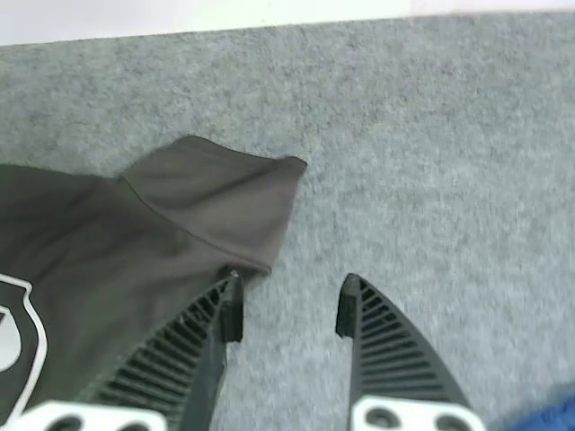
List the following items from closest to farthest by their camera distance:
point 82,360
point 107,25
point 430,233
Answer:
point 82,360
point 430,233
point 107,25

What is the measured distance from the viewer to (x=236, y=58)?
1.132 ft

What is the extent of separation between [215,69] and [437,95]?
18.6cm

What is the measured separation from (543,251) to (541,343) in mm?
66

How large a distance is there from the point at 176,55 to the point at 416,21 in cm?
21.1

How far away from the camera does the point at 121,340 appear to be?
0.27m

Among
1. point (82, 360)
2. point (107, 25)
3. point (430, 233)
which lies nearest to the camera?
point (82, 360)

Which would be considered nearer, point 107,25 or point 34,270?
point 34,270

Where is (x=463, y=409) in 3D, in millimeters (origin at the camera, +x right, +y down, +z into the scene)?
(34, 37, 76)

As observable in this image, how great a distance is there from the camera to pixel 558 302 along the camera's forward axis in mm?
294

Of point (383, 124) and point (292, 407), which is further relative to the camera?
point (383, 124)

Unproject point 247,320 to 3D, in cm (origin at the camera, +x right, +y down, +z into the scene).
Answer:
(-2.3, 7.6, 28.4)

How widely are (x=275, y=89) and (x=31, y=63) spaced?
203mm

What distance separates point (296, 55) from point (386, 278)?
7.84 inches

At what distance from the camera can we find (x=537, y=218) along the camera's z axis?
0.31 metres

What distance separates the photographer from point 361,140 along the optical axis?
1.071 feet

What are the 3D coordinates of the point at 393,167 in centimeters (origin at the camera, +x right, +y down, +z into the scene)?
(8.8, -3.4, 32.1)

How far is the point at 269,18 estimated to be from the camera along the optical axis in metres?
0.35

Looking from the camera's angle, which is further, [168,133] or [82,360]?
[168,133]

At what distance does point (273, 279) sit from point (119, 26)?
0.819 ft

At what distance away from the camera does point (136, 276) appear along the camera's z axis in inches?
11.39

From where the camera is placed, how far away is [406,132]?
33.0 cm

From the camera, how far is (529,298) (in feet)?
0.96
